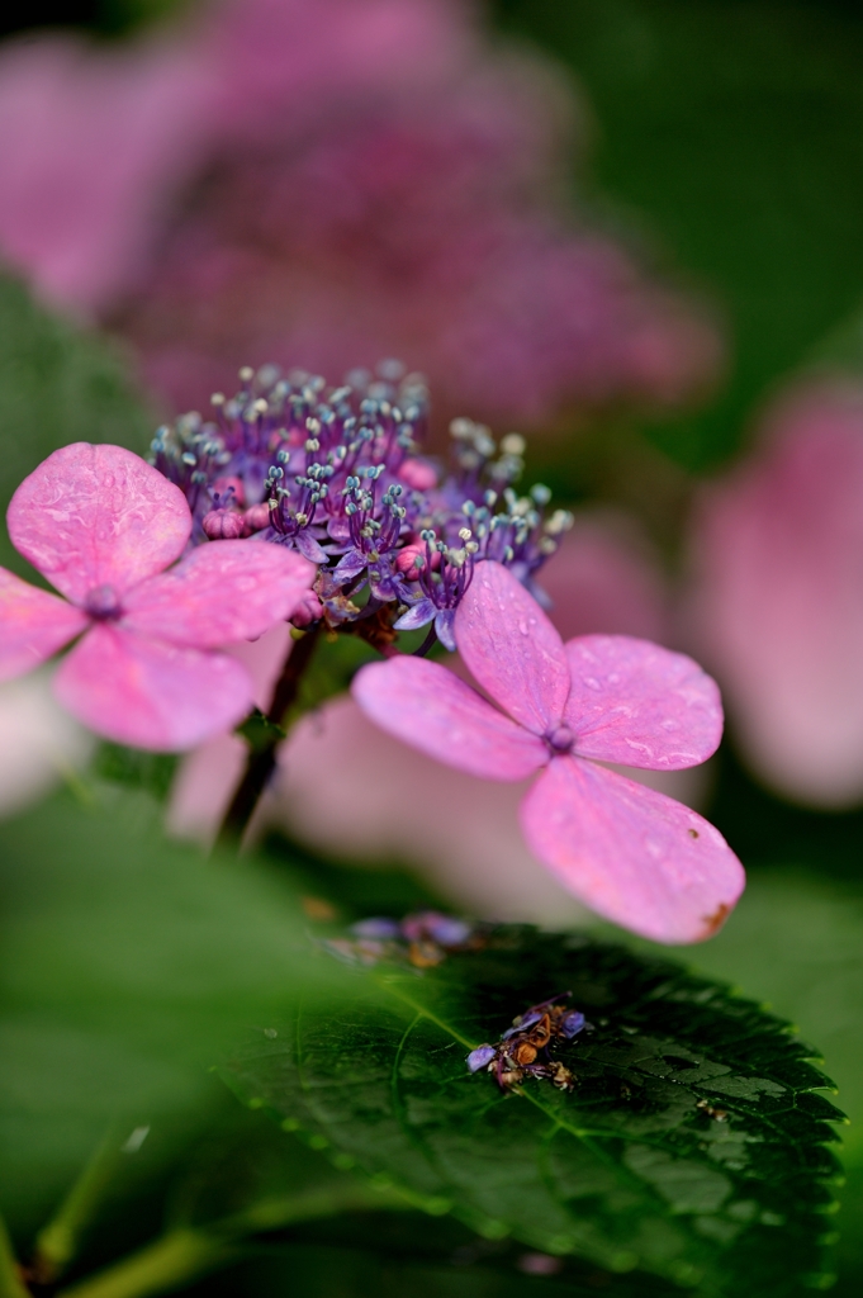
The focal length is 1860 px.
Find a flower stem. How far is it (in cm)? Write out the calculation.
Location: (270, 744)
Endpoints: (226, 846), (314, 628)
Apparent size = √((314 − 226)² + (846 − 628)²) = 235 px
True size ≈ 2.6 cm
Distance = focal length × true size / apparent size = 1860 × 2.6 / 235 = 20.6 cm
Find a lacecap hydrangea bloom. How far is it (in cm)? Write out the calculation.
Location: (361, 493)
Endpoints: (159, 431), (544, 559)
Apparent size = √((544 − 159)² + (559 − 431)²) = 406 px
True size ≈ 4.3 cm
Distance = focal length × true size / apparent size = 1860 × 4.3 / 406 = 19.7 cm
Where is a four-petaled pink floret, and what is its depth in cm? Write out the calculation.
Location: (568, 749)
Endpoints: (459, 636), (731, 905)
Apparent size = √((731 − 459)² + (905 − 636)²) = 383 px
True size ≈ 3.7 cm
Distance = focal length × true size / apparent size = 1860 × 3.7 / 383 = 18.0 cm
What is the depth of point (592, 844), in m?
0.170
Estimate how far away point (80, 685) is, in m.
0.166
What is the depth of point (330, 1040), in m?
0.181
